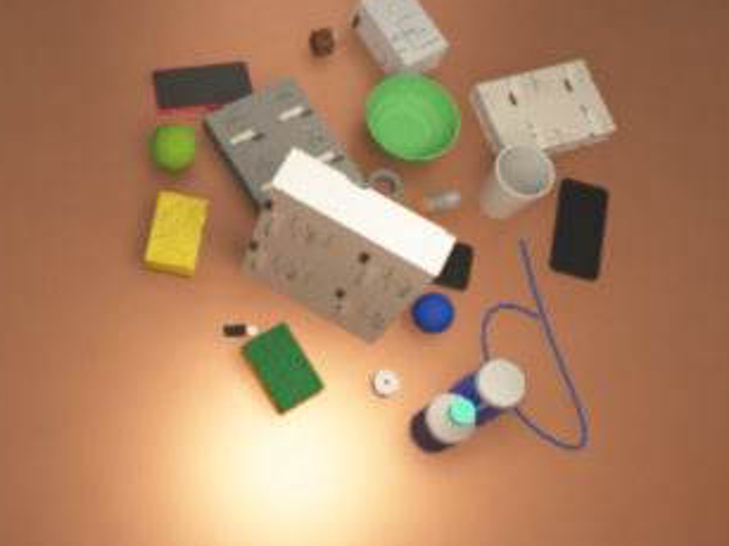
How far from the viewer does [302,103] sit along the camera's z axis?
1391mm

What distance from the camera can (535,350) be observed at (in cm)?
138.2

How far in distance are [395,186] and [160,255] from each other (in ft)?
1.17

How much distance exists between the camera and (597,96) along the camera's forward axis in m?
1.52

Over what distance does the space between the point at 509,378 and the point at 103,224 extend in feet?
1.88

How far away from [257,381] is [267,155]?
1.045ft

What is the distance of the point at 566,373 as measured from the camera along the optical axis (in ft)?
4.51

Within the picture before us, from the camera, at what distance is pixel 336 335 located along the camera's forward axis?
1.32 meters

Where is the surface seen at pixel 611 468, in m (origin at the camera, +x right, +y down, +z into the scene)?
(0.328, 0.263, 1.348)

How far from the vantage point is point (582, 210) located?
4.822ft

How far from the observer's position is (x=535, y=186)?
4.609 feet

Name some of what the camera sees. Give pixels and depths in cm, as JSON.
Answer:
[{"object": "box", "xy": [397, 32], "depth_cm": 143.9}, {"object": "phone", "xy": [578, 229], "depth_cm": 145.7}, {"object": "ball", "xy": [433, 312], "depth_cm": 130.5}, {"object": "sponge", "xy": [174, 233], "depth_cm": 127.1}]

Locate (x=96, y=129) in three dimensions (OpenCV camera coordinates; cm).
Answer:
(-37.9, -20.4, 133.8)

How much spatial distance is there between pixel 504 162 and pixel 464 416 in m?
0.40

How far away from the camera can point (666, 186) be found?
1529mm
